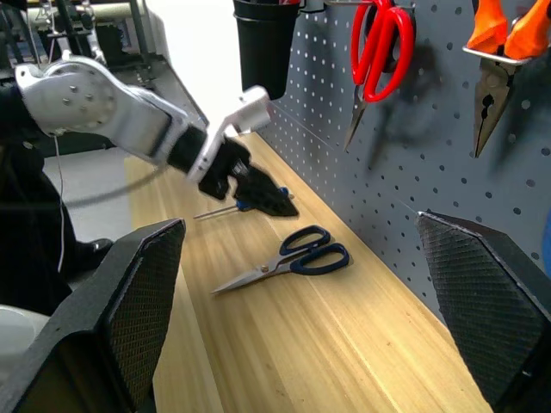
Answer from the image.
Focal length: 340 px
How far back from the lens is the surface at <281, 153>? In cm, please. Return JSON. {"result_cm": 66}
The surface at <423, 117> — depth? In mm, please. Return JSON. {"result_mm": 300}
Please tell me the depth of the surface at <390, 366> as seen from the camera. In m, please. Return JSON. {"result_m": 0.32}
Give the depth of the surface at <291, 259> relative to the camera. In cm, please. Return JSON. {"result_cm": 45}
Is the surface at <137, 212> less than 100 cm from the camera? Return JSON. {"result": true}
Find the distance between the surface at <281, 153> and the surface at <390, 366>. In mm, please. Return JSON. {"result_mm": 437}
